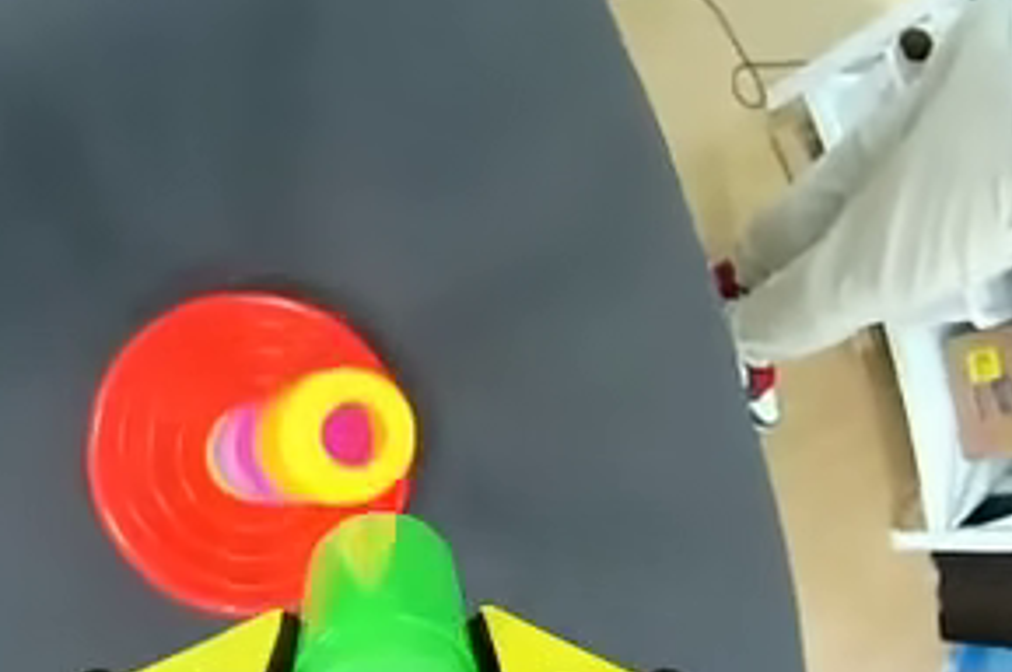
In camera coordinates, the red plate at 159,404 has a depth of 359 millimeters.
